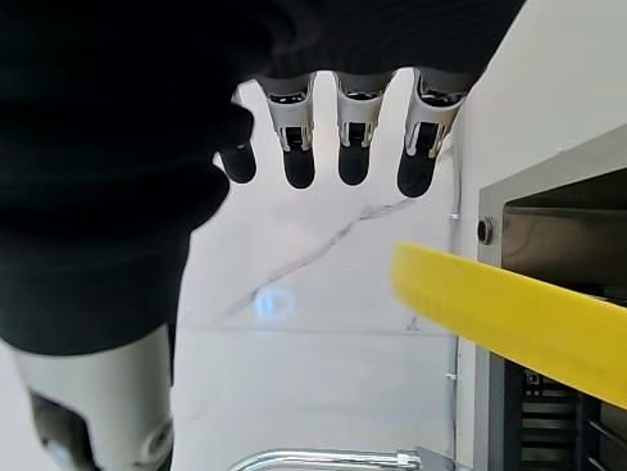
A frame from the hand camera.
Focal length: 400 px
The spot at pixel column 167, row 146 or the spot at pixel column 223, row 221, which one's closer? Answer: Out of the spot at pixel column 223, row 221 and the spot at pixel column 167, row 146, closest to the camera is the spot at pixel column 167, row 146.
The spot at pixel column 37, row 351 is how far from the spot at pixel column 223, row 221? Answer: Between the spot at pixel column 223, row 221 and the spot at pixel column 37, row 351, the distance is 51.5 cm.
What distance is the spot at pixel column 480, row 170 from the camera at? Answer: Looking through the camera, the spot at pixel column 480, row 170 is about 51.8 cm away.
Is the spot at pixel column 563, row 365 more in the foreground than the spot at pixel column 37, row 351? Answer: no
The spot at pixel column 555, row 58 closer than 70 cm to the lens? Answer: yes
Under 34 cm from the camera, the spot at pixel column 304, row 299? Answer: no
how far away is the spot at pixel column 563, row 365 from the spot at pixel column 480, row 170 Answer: The distance from the spot at pixel column 480, row 170 to the spot at pixel column 563, row 365 is 43.7 cm.
